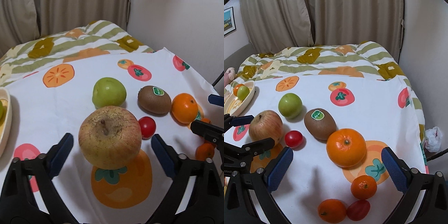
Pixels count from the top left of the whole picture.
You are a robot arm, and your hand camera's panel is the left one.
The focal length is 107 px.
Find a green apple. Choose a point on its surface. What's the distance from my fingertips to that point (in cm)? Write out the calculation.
Where the fingertips would meet: at (112, 133), depth ~ 13.1 cm
Green apple: at (109, 94), depth ~ 14.6 cm
Forward = object depth - fingertip depth = 14.6 - 13.1 = 1.5 cm
Right of the fingertips ~ -0.5 cm
Down from the fingertips ~ -5.1 cm
Distance = sqrt(forward**2 + right**2 + down**2) = sqrt(1.5**2 + (-0.5)**2 + (-5.1)**2) = 5.3 cm
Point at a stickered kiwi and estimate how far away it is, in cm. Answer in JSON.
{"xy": [154, 101], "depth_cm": 15.7}
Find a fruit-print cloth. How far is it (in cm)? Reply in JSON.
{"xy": [72, 107], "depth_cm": 17.4}
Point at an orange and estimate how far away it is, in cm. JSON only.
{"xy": [184, 108], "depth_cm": 14.9}
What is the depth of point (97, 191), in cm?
10.5
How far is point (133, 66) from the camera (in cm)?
25.4
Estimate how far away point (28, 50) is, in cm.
61.1
